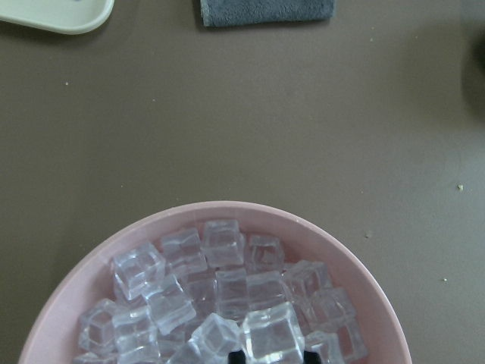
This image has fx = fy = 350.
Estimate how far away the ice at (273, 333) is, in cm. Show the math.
Physical size ≈ 3.0 cm
Opposite edges: (242, 333), (301, 333)
Apparent size = 301 - 242 = 59 px
Distance from the camera = focal length × physical size / apparent size = 350 × 3.0 / 59 = 17.8 cm
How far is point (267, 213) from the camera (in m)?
0.195
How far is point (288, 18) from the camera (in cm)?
31.5
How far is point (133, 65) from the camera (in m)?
0.298
